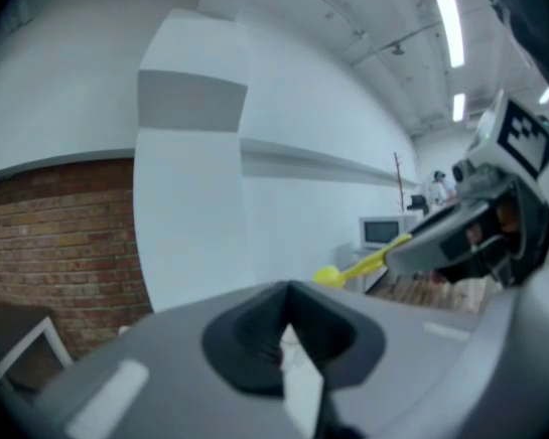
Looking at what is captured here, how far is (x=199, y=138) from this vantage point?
19.97 inches

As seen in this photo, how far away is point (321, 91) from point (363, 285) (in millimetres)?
1593

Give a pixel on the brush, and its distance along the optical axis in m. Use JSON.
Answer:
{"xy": [361, 266], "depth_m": 0.134}

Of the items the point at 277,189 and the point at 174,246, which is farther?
the point at 277,189

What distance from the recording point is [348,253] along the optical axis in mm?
1257

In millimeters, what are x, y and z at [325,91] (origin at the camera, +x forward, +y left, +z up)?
(977, -418, 1079)

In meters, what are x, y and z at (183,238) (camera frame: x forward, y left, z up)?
(0.494, 0.316, -0.068)

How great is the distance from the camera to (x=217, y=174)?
54.8 cm

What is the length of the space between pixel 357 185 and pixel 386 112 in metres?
2.014

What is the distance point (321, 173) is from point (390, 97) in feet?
9.061

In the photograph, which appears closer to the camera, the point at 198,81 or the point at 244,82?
the point at 198,81

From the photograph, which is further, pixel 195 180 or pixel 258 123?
pixel 258 123

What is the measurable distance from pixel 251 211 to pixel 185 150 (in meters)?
0.430

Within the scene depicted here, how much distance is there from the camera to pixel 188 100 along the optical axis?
1.340 ft

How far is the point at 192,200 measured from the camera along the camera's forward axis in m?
0.508

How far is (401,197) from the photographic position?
1529mm

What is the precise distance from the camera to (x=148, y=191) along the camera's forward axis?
1.421 feet

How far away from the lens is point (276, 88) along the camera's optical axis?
2.369ft
